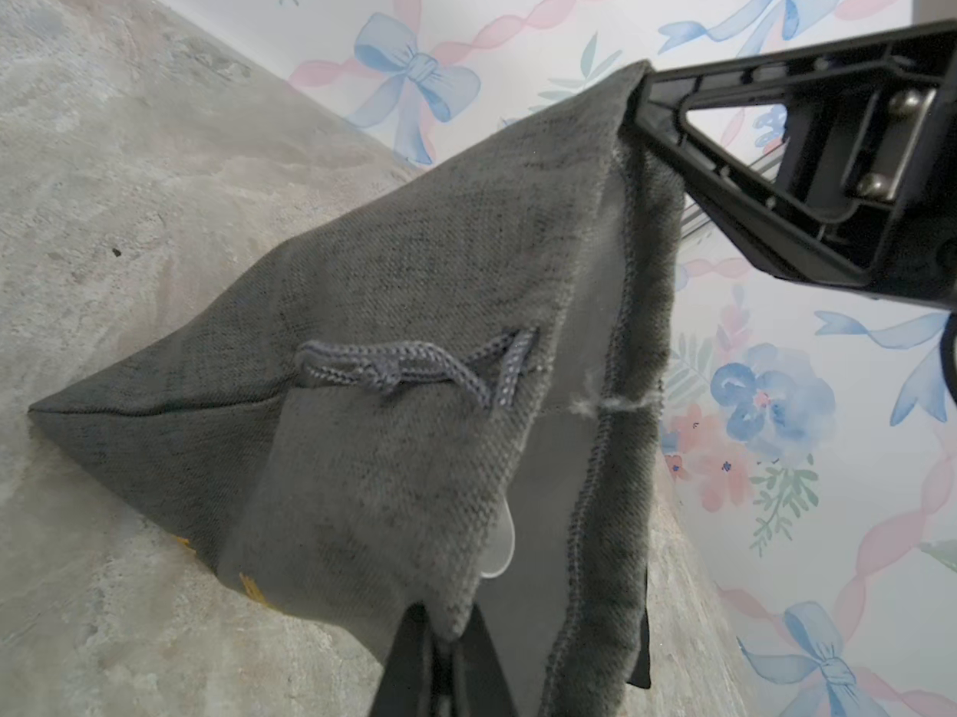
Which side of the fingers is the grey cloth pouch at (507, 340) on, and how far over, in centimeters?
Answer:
Right 1.3 cm
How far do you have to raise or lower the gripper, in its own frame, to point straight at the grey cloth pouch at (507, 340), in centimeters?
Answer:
Up 4.0 cm
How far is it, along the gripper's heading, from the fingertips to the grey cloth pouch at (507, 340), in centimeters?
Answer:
2.8 cm
